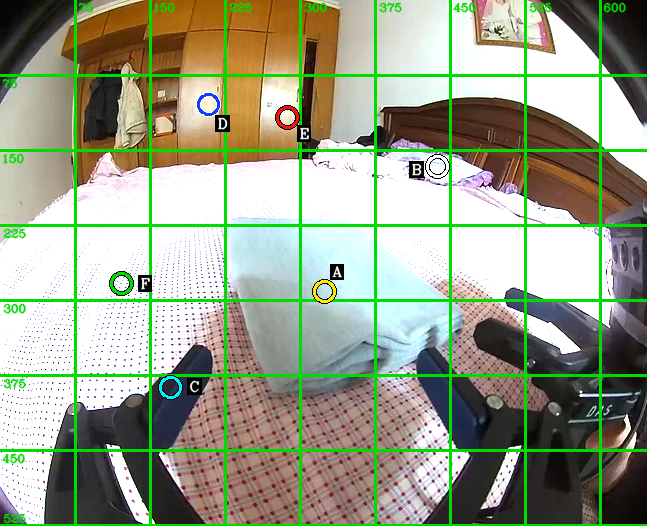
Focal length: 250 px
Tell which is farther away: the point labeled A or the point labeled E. The point labeled E
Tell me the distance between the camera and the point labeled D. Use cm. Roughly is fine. 179cm
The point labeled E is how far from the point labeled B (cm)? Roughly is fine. 177cm
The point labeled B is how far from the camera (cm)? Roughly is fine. 104cm
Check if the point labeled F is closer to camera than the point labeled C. Nope
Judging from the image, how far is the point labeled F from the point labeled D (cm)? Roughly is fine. 240cm
